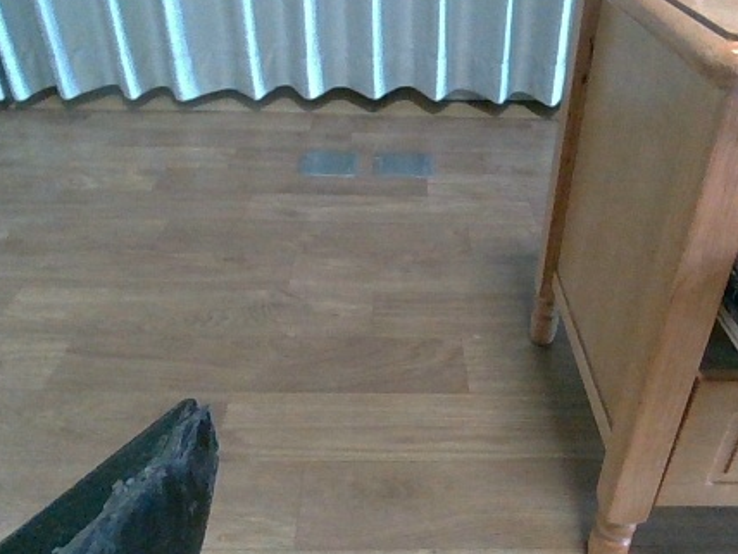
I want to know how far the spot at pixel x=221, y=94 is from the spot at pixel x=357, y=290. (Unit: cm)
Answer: 106.5 cm
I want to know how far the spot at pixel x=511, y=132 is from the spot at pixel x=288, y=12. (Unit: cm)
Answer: 62.8 cm
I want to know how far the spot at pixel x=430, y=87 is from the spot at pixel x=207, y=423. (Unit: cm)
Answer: 184.9 cm
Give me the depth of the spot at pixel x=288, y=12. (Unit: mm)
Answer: 1737 mm
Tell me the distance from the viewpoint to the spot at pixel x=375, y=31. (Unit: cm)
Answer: 174.2 cm
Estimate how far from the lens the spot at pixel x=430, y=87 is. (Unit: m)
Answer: 1.859 m
